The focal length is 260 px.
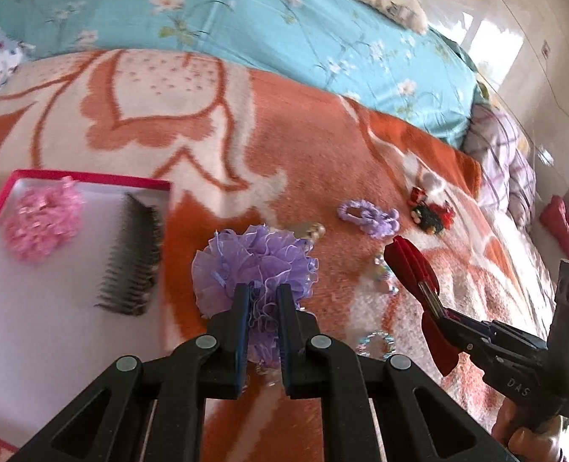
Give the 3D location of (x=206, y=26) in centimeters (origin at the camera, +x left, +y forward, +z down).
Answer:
(13.2, 35.1, -37.2)

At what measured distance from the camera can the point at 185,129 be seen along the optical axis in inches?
13.67

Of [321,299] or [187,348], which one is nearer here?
[187,348]

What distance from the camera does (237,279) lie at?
123 mm

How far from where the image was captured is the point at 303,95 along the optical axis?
45.9cm

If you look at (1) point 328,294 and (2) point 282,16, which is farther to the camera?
(2) point 282,16

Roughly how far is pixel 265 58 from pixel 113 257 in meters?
0.446

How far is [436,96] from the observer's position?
0.577m

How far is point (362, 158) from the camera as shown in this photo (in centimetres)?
44.8

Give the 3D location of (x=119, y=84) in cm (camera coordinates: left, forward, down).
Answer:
(27.2, 32.3, -24.7)

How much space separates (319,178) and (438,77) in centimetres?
54.1

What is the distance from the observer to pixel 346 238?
335mm

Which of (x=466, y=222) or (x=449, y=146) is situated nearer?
(x=466, y=222)

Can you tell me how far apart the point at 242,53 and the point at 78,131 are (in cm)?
33.0

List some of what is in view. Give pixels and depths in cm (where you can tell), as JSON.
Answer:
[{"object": "purple frilly hair flower", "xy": [253, 269], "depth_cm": 12.5}, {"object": "red-rimmed box", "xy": [28, 327]}]

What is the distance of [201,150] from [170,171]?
0.064m

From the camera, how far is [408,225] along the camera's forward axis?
0.382 m

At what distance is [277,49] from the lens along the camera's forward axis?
1.378ft
